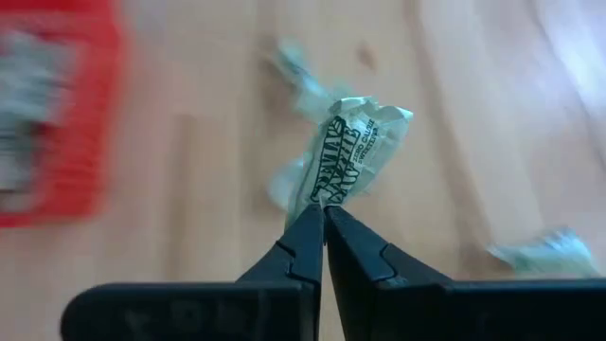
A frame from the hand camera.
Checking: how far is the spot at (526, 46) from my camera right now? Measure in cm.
22.9 centimetres

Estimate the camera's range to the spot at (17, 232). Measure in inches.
6.6 inches

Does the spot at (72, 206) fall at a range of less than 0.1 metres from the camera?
No

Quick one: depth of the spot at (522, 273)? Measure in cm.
15.8 centimetres

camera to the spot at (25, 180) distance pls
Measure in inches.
6.2 inches

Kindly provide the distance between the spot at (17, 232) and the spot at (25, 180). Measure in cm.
3.3 centimetres

